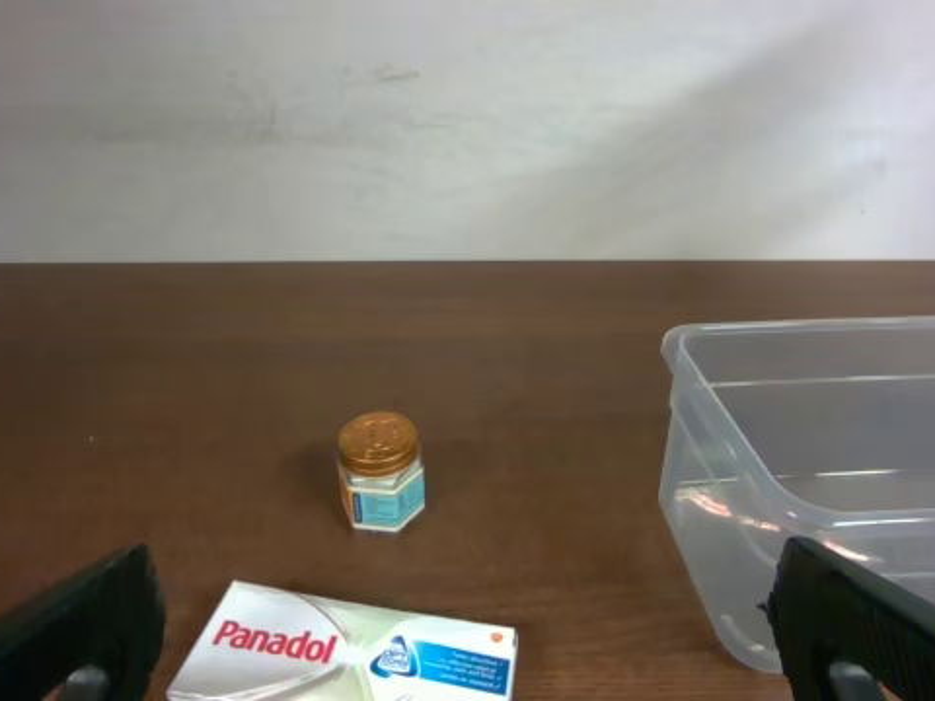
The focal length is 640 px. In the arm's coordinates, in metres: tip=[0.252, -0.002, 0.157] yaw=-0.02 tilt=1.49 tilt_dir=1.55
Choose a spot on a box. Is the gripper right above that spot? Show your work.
Box: at (291, 645)
Spot straight below the gripper: below the picture
Gap right in the picture ~ -0.066 m
Gap up in the picture ~ 0.084 m
Picture right, in the arm's axes = (cos(yaw), sin(yaw)) = (cos(-0.02), sin(-0.02)) = (1.000, -0.020)
Picture up, in the arm's axes = (-sin(yaw), cos(yaw)) = (0.020, 1.000)
Move = gap right * picture right + gap up * picture up = -0.066 * (1.000, -0.020) + 0.084 * (0.020, 1.000) = (-0.064, 0.085) m
Goal = tip + move = (0.252, -0.002) + (-0.064, 0.085) = (0.188, 0.083) m
Length of the move = sqrt((-0.064)**2 + 0.085**2) = 0.106 m
Lined up (within 0.02 m)? 0.106 >= 0.02, so no
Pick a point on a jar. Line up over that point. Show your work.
Jar: at (378, 439)
Spot straight below the gripper: below the picture
Gap right in the picture ~ -0.044 m
Gap up in the picture ~ 0.180 m
Picture right, in the arm's axes = (cos(yaw), sin(yaw)) = (cos(-0.02), sin(-0.02)) = (1.000, -0.020)
Picture up, in the arm's axes = (-sin(yaw), cos(yaw)) = (0.020, 1.000)
Move = gap right * picture right + gap up * picture up = -0.044 * (1.000, -0.020) + 0.180 * (0.020, 1.000) = (-0.040, 0.181) m
Goal = tip + move = (0.252, -0.002) + (-0.040, 0.181) = (0.212, 0.179) m
Length of the move = sqrt((-0.040)**2 + 0.181**2) = 0.185 m
Already lined up (within 0.02 m)? 0.185 >= 0.02, so no
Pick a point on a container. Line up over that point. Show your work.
Container: at (885, 437)
Spot straight below the gripper: below the picture
Gap right in the picture ~ 0.234 m
Gap up in the picture ~ 0.215 m
Picture right, in the arm's axes = (cos(yaw), sin(yaw)) = (cos(-0.02), sin(-0.02)) = (1.000, -0.020)
Picture up, in the arm's axes = (-sin(yaw), cos(yaw)) = (0.020, 1.000)
Move = gap right * picture right + gap up * picture up = 0.234 * (1.000, -0.020) + 0.215 * (0.020, 1.000) = (0.238, 0.210) m
Goal = tip + move = (0.252, -0.002) + (0.238, 0.210) = (0.490, 0.208) m
Length of the move = sqrt(0.238**2 + 0.210**2) = 0.317 m
Already lined up (within 0.02 m)? 0.317 >= 0.02, so no
